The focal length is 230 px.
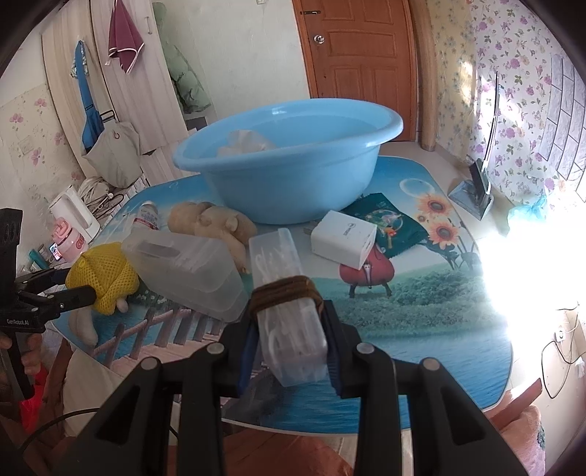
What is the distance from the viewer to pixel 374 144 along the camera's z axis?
14.2 cm

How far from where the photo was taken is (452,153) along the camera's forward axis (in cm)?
123.2

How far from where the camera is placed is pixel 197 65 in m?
1.062

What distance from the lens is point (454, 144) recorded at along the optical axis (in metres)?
1.175

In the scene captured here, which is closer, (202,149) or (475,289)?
(475,289)

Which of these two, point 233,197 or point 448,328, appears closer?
point 448,328

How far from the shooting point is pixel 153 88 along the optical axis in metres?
0.626

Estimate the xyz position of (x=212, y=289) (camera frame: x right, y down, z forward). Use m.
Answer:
(-0.049, 0.027, 0.135)

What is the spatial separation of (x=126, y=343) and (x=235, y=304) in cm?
12.5

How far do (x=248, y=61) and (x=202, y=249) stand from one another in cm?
159.9

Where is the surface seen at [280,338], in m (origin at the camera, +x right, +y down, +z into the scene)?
(-0.004, 0.039, 0.090)

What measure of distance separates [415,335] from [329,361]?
8.2 cm

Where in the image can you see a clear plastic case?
[288, 314]

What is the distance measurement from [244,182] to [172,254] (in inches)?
3.09

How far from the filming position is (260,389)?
122mm

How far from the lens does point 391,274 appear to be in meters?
0.168

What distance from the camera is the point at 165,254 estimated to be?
0.138 m

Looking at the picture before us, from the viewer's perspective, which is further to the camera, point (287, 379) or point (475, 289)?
point (475, 289)
